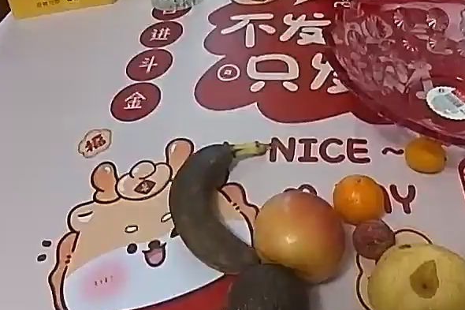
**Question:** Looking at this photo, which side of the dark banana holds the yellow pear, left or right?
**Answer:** right

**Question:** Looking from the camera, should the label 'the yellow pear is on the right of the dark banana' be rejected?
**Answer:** no

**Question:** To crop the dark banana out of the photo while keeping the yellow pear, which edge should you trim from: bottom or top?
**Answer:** top

